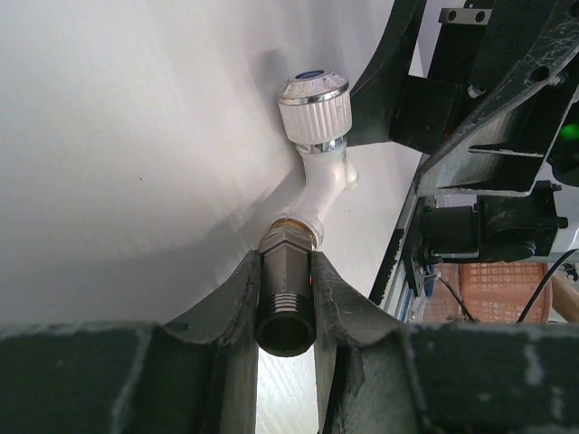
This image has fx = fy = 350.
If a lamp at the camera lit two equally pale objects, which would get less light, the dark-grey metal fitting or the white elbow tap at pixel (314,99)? the white elbow tap
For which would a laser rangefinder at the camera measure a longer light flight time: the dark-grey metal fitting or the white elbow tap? the white elbow tap
